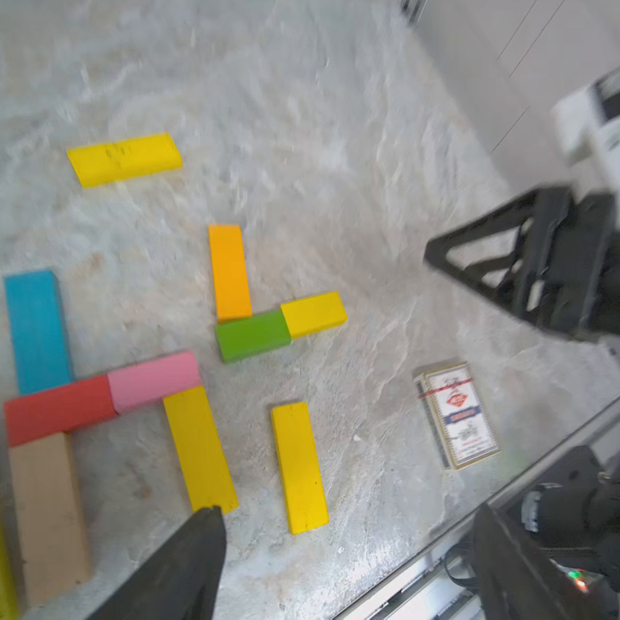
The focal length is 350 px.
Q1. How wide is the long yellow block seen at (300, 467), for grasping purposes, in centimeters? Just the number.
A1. 3.1

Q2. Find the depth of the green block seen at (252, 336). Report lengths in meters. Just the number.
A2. 0.309

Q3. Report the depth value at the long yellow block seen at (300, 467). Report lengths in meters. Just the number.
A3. 0.286

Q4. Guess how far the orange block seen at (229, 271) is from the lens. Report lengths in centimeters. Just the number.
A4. 32.3

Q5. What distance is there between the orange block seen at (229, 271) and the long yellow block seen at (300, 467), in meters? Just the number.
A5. 0.174

